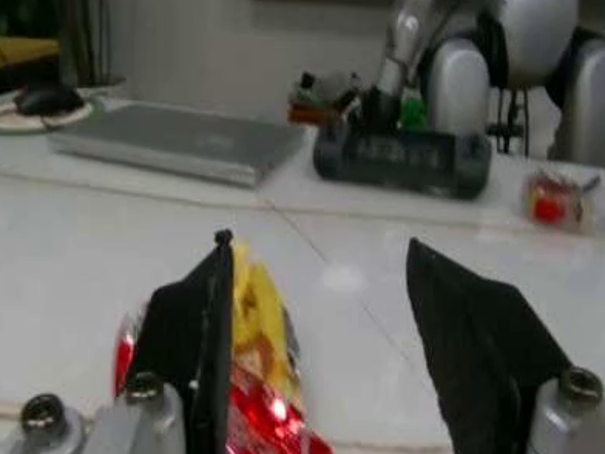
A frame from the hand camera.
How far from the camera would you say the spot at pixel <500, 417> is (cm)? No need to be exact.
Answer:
about 9 cm
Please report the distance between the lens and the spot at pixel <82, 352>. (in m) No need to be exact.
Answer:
about 0.35 m
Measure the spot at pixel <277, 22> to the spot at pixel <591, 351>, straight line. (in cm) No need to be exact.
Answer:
about 227 cm
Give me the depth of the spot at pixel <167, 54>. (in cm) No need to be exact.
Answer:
about 270 cm
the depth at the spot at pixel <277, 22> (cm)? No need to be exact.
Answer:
about 247 cm
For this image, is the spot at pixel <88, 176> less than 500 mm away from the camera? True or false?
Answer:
false
